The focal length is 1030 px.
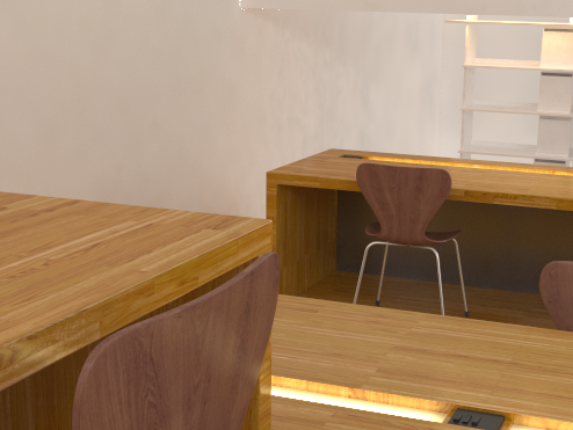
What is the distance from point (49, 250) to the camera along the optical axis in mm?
1467

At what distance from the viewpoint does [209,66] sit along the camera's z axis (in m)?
6.80

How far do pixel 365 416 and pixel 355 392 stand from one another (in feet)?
0.44

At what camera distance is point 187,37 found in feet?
21.3

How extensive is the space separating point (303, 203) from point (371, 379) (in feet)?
8.70

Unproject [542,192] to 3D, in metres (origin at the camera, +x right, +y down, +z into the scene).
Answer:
(1.00, -0.09, 3.96)

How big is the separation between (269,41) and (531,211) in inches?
136

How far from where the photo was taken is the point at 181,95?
21.3 feet

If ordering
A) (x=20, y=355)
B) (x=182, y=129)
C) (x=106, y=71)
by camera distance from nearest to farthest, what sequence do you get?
(x=20, y=355) → (x=106, y=71) → (x=182, y=129)

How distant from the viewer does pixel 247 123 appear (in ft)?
24.3

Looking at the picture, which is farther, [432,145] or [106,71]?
[432,145]

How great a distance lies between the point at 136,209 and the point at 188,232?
0.65 ft

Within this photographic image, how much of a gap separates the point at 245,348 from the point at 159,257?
0.38 metres

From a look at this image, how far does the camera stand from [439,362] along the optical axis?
2.11 meters

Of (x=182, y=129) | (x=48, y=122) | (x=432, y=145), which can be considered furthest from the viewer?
(x=432, y=145)

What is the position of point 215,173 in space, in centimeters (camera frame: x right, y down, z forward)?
(-48, -28, 701)

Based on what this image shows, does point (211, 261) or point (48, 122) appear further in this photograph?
point (48, 122)

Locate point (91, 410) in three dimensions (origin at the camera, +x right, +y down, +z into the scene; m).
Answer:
(-0.16, 0.16, 0.85)

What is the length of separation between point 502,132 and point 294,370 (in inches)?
403

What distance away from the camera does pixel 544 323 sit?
4.29m

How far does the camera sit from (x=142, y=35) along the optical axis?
6.02 meters

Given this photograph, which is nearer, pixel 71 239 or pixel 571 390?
pixel 71 239

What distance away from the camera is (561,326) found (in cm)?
257
